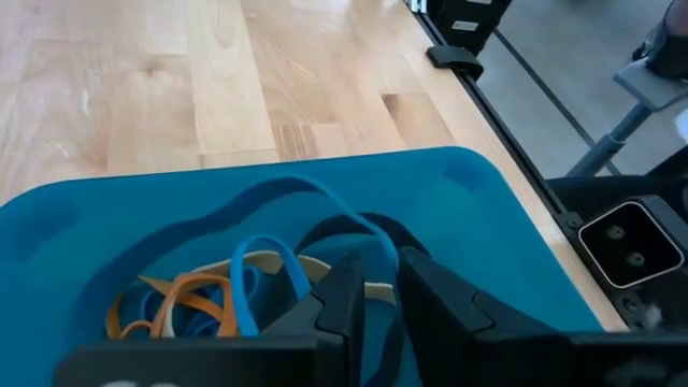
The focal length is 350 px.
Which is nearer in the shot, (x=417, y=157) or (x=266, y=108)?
(x=417, y=157)

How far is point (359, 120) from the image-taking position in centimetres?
26.1

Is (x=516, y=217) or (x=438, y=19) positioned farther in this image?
(x=438, y=19)

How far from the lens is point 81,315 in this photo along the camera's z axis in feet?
0.39

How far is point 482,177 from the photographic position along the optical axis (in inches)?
6.35

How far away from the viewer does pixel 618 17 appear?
10.307 ft

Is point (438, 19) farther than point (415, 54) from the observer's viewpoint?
Yes

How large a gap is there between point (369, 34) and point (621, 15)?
407.8cm

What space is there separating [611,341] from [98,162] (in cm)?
22.5

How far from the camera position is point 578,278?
0.744ft

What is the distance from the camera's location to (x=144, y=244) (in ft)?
0.42

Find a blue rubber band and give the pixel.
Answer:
(263,282)

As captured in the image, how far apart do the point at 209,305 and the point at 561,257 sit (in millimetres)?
222

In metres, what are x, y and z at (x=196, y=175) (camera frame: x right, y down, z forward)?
(-0.053, -0.008, 0.121)

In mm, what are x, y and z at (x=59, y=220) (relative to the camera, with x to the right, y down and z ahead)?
(-90, 7, 107)

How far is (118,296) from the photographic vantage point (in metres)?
0.14

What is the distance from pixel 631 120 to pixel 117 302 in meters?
0.88

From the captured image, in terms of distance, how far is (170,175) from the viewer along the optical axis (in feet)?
0.38
